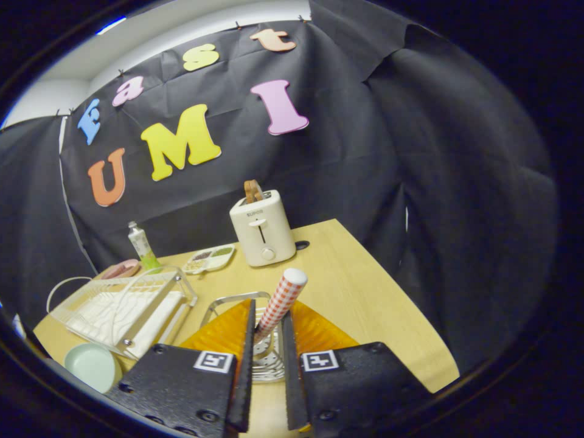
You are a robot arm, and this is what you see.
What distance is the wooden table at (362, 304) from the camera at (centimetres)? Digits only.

23.8

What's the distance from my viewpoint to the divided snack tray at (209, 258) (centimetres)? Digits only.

52.9

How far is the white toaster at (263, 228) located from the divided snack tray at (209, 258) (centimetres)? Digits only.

24.6

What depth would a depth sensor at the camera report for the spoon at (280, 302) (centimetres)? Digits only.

9.6

